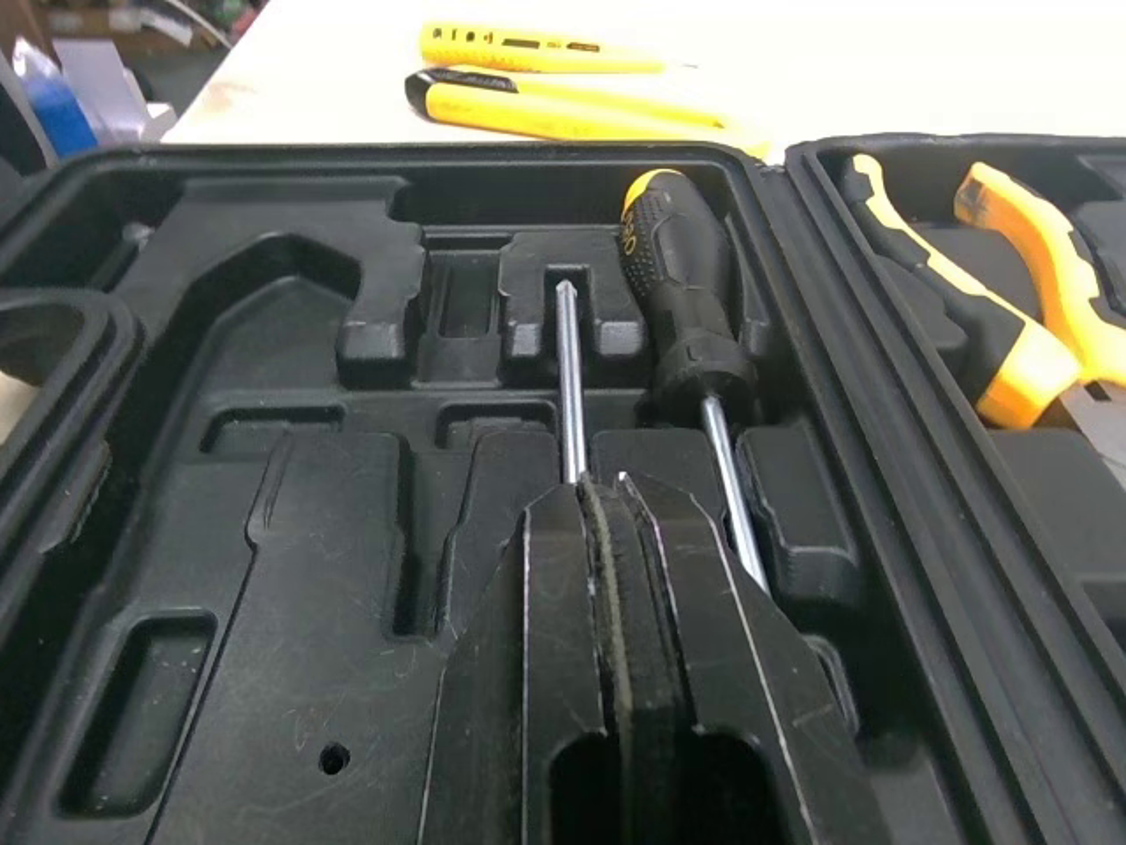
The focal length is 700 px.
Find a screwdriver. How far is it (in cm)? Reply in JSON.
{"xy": [674, 245], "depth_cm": 16.0}
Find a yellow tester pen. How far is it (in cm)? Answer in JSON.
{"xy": [444, 43], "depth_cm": 30.7}
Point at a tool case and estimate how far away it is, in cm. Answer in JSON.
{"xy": [303, 599], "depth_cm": 10.4}
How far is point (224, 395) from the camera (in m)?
0.146
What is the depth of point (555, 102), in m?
0.257
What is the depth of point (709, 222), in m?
0.167
